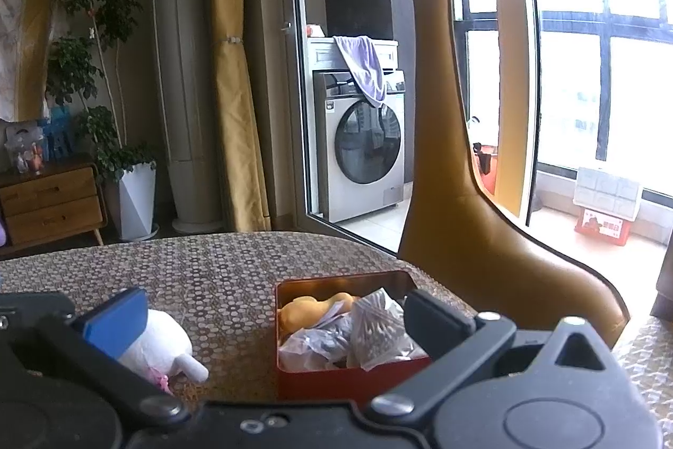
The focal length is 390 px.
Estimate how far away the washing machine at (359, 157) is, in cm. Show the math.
Physical size ~ 68.9 cm
Endpoints: (359, 88), (360, 214)
Apparent size = sqrt((360 - 359)**2 + (214 - 88)**2) = 126 px
Distance = focal length * physical size / apparent size = 390 * 68.9 / 126 = 213.3 cm
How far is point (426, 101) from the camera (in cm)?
84.9
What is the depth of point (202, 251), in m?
0.739
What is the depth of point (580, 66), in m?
1.717
